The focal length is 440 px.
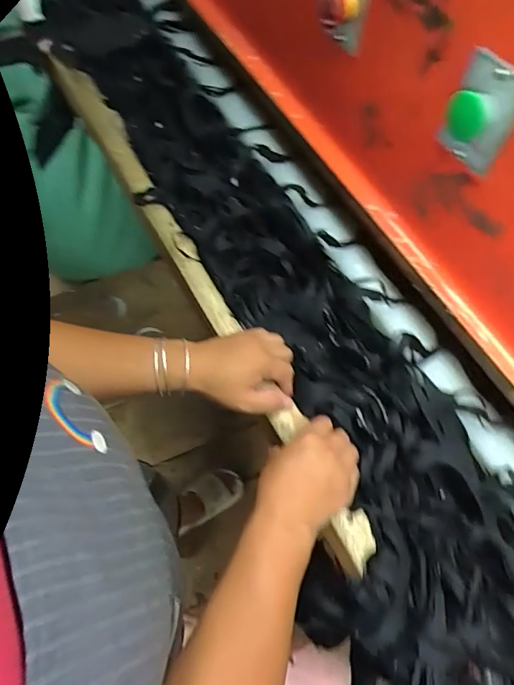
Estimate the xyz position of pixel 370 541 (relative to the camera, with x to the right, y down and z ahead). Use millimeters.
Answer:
(113, 200, 441)

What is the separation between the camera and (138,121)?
692 mm

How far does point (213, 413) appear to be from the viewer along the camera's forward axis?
4.682 ft

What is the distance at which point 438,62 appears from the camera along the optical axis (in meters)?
0.402

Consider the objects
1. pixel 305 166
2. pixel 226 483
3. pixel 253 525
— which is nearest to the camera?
pixel 253 525

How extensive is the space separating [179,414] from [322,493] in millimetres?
1065

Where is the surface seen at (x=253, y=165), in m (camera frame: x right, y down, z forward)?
(-0.005, -0.267, 0.665)

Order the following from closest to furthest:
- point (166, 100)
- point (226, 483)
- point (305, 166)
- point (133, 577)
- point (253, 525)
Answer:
point (133, 577) < point (253, 525) < point (305, 166) < point (166, 100) < point (226, 483)

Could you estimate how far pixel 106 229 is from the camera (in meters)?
1.458

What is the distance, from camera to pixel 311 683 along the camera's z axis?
4.039 feet

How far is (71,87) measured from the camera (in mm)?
690

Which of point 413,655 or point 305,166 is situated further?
point 305,166

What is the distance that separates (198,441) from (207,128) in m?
0.947

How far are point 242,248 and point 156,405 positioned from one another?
0.964 metres

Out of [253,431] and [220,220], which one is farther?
[253,431]

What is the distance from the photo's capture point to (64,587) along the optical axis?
0.218 meters

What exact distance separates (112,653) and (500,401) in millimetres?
471

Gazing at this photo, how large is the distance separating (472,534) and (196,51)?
2.608 ft

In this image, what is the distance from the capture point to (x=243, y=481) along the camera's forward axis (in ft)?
4.277

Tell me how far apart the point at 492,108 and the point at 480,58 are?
40 millimetres

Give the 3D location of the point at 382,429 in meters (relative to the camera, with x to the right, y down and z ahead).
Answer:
(0.145, 0.100, 0.507)

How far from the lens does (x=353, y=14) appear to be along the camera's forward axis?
0.464m

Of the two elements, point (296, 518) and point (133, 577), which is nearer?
point (133, 577)
